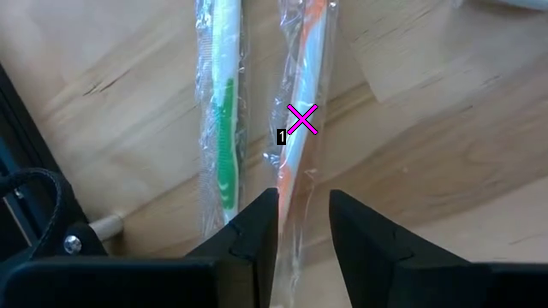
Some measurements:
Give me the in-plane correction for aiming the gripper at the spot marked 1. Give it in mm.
right by 2, up by 28

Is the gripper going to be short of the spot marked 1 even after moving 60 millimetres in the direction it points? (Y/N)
N

